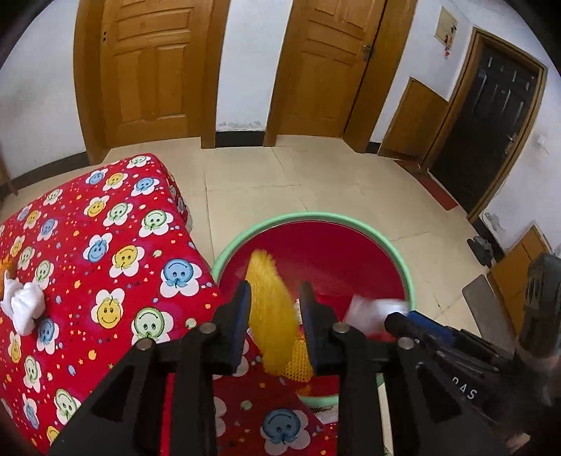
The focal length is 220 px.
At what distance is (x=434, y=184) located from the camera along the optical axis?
1816 millimetres

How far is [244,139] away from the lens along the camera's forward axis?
141.9 cm

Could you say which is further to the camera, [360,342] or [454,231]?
[454,231]

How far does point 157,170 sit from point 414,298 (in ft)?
1.238

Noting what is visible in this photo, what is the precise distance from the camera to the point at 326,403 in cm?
14.6

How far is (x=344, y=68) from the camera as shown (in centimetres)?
135.8

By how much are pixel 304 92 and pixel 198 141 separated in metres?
0.918

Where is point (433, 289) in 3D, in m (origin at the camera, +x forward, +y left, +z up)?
(0.908, -0.830, -0.310)

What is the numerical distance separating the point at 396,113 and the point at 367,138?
38.8cm

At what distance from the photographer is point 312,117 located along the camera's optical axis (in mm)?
1678

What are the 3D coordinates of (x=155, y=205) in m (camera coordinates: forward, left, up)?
(0.215, 0.139, 0.030)

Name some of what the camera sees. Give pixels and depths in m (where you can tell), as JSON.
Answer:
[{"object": "white tissue wad", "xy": [23, 307]}, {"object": "red flowery tablecloth", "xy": [105, 246], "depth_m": 0.168}, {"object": "yellow net", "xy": [272, 316]}]

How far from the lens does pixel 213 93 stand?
109.1 cm

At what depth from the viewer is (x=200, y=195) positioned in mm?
1071

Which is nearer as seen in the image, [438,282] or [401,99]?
[438,282]

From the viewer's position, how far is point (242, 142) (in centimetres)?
143.5

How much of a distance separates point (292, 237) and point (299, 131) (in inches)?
67.04
